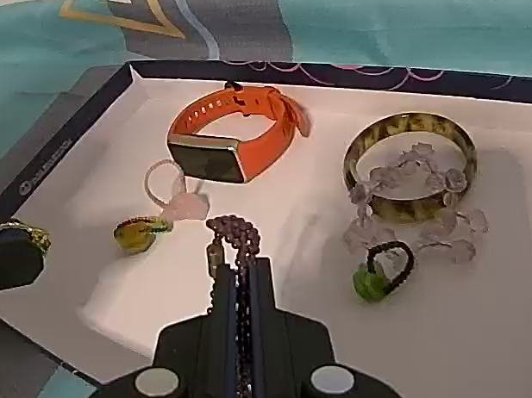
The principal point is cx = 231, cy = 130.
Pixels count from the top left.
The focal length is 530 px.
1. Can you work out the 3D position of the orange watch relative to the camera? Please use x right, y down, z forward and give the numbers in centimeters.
(-1.5, 0.4, 26.1)
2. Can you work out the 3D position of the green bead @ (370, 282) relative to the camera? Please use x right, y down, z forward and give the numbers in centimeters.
(4.9, 4.9, 18.8)
